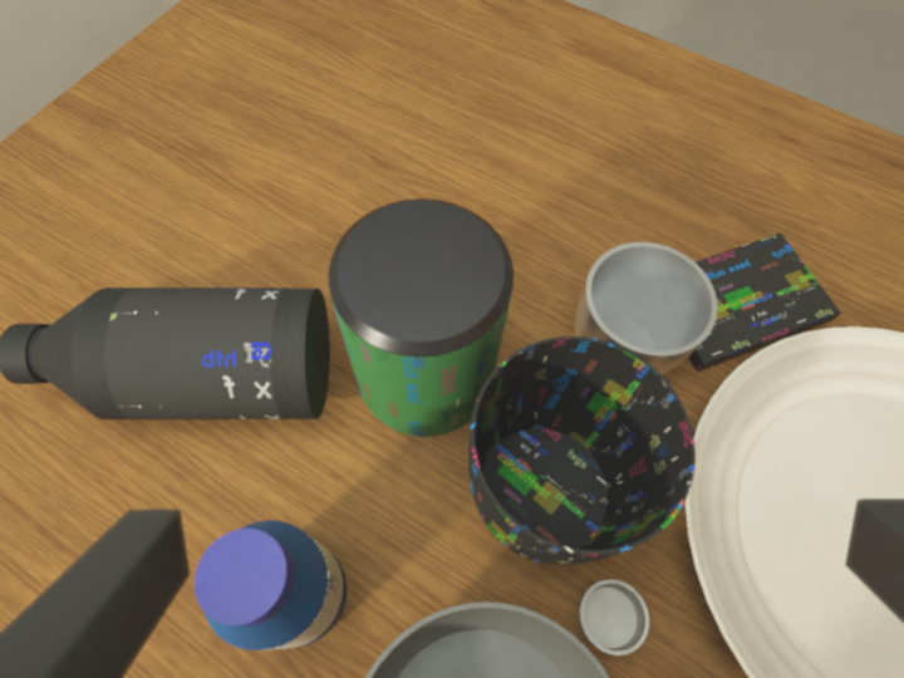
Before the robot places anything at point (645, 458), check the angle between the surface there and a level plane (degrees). approx. 86 deg
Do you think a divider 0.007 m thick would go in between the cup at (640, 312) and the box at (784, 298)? yes
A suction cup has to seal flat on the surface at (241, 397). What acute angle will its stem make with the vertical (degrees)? approx. 63 deg
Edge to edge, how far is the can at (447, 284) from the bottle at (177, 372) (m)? approx. 0.016 m
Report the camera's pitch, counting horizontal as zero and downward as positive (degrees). approx. 64 deg
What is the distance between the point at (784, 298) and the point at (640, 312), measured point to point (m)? approx. 0.086 m
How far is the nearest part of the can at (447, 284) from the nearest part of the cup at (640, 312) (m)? approx. 0.041 m
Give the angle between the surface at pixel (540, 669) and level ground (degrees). approx. 0 deg
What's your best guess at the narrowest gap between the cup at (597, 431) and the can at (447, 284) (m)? approx. 0.010 m
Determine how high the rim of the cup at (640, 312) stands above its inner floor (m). approx. 0.057 m
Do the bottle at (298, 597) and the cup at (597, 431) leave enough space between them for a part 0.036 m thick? yes
